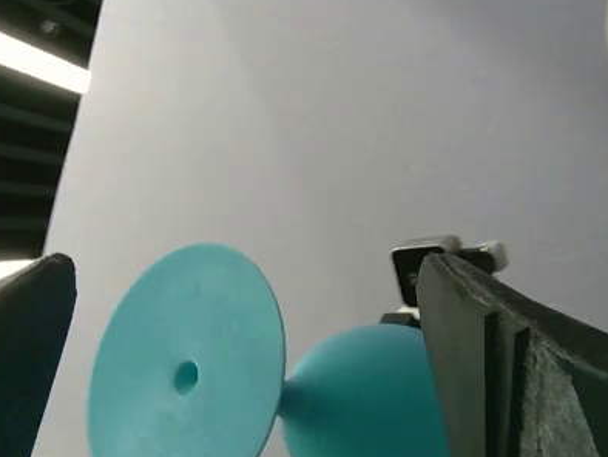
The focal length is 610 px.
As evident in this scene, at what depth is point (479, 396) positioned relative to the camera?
0.113 metres

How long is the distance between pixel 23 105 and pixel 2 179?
324 mm

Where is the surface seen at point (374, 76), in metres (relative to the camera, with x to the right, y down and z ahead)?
(0.095, -0.208, 0.824)

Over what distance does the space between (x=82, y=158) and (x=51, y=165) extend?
2.041 m

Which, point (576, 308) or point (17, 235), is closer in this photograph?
point (576, 308)

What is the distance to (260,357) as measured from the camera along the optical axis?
0.159 m

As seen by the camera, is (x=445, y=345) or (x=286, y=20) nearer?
(x=445, y=345)

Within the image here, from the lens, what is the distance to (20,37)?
221.8 centimetres

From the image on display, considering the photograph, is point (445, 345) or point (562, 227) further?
point (562, 227)

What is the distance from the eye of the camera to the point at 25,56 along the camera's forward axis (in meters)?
2.221

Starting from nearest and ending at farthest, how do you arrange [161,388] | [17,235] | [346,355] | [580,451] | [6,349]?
[580,451], [6,349], [161,388], [346,355], [17,235]

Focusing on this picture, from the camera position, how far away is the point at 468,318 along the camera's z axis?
11.8cm

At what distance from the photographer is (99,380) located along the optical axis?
188mm

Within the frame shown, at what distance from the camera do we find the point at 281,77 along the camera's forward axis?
85.6 centimetres

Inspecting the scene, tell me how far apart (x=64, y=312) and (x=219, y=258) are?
0.050 metres

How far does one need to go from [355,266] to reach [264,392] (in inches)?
26.93

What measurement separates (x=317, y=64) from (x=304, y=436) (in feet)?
2.219

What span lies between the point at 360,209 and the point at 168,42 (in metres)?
0.385

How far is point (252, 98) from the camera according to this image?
86.6 cm

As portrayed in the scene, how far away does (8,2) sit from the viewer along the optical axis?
7.314 ft

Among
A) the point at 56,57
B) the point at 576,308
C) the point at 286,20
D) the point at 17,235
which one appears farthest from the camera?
the point at 17,235

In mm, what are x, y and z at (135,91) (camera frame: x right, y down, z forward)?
(-260, -210, 912)

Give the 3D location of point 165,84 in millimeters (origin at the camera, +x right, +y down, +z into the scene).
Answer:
(-209, -218, 899)
